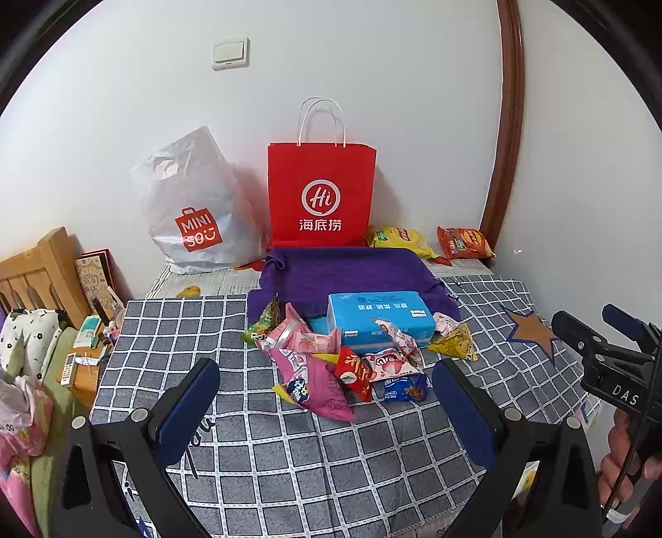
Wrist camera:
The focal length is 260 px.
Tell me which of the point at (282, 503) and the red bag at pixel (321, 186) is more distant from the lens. red bag at pixel (321, 186)
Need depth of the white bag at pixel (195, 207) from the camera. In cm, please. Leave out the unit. 44.6
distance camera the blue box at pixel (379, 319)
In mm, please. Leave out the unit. 327
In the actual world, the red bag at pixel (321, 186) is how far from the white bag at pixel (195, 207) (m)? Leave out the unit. 0.268
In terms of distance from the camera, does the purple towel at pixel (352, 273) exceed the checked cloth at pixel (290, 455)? yes
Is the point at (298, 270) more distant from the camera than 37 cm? yes
